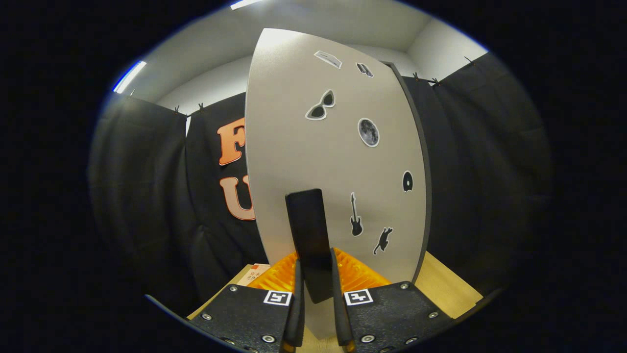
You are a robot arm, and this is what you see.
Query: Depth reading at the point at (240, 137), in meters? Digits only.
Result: 0.816
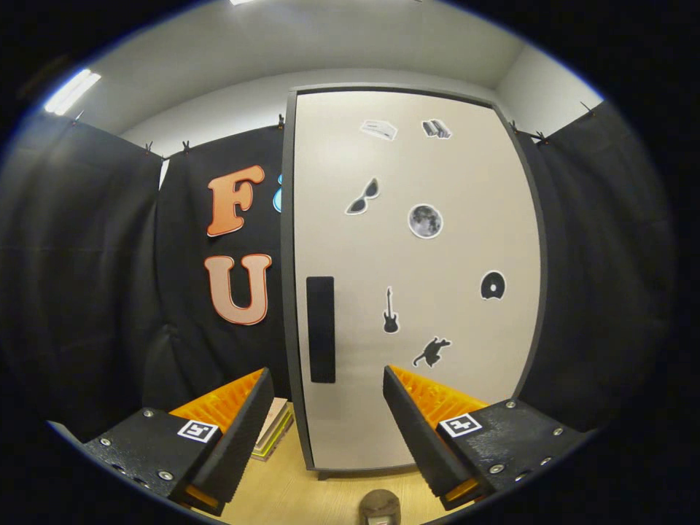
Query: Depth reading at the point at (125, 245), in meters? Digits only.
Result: 0.653
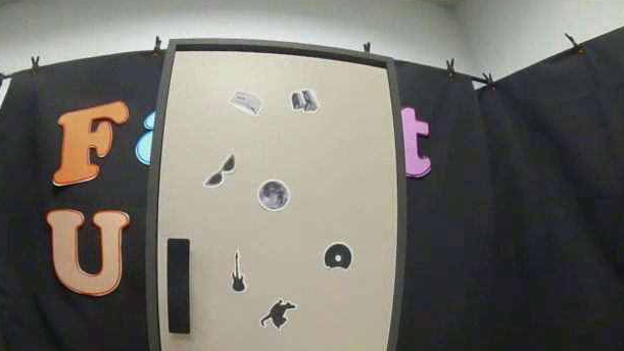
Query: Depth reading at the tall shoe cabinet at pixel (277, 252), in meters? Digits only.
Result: 0.431
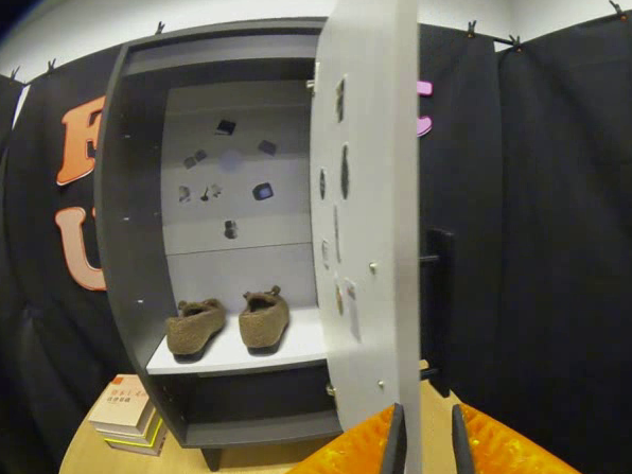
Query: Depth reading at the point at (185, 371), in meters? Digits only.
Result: 0.537
